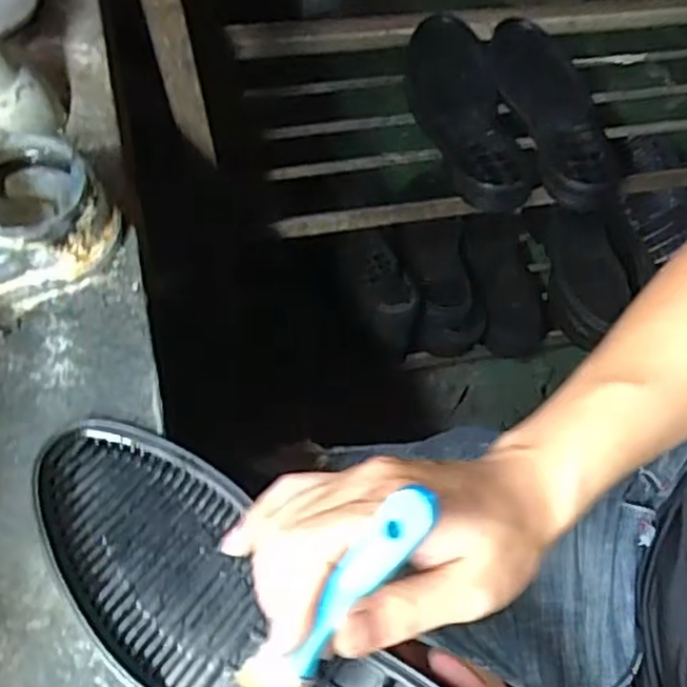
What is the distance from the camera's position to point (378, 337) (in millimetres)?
985

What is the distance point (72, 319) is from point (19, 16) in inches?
9.49

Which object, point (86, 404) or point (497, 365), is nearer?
point (86, 404)

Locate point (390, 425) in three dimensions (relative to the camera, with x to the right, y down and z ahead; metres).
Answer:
(0.082, 0.140, 1.199)

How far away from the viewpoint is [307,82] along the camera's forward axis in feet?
2.913

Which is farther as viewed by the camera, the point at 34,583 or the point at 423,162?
the point at 423,162

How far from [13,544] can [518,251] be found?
101.1cm

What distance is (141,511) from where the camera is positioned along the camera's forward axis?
37.8cm

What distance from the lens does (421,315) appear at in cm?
98.2

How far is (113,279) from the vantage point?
1.481 feet

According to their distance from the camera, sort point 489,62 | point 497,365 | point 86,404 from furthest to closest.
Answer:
point 497,365, point 489,62, point 86,404

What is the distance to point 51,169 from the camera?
45.2 cm

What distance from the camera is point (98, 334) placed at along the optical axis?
43.1 centimetres

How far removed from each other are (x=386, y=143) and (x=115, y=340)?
19.52 inches

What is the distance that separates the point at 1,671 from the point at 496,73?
0.800m

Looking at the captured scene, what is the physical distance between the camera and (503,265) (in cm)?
121.8

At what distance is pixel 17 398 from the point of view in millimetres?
415

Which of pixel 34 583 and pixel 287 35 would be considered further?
pixel 287 35

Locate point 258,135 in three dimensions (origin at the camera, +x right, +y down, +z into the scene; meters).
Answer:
(-0.092, -0.231, 0.835)

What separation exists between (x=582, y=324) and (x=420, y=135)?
1.332 feet

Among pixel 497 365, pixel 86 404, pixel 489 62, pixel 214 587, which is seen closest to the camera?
pixel 214 587

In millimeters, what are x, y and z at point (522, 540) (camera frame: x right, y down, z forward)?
(80, 88, 307)

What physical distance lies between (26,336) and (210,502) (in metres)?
0.150
